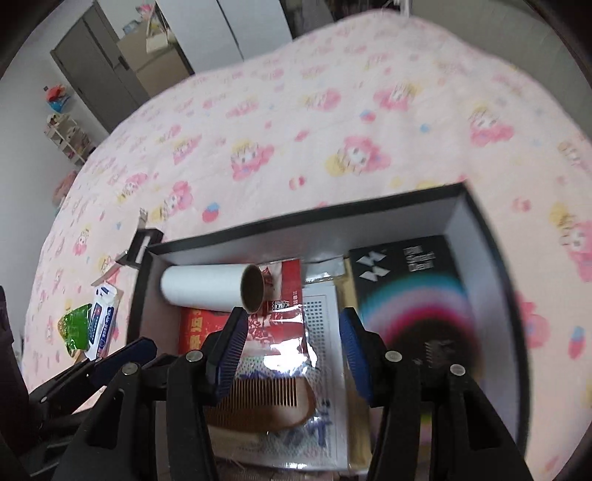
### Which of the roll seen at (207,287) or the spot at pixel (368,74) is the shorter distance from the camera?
the roll seen at (207,287)

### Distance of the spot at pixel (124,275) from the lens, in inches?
12.8 inches

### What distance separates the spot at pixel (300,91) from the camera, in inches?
17.3 inches

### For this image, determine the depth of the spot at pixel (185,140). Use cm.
46.0 centimeters

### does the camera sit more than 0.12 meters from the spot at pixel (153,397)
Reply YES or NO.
NO

